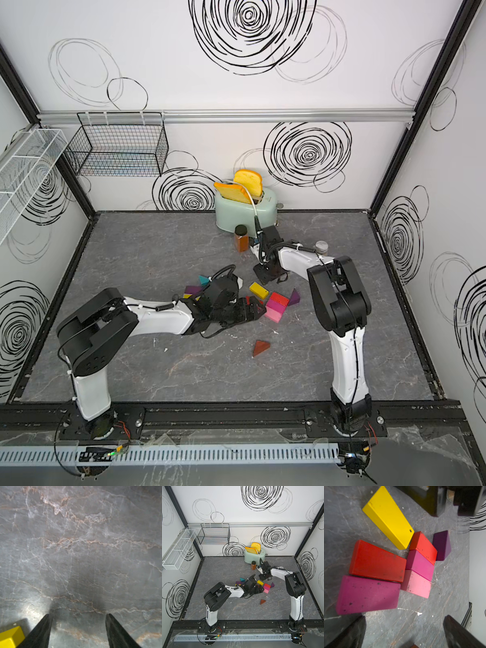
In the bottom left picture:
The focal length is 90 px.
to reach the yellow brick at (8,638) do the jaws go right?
no
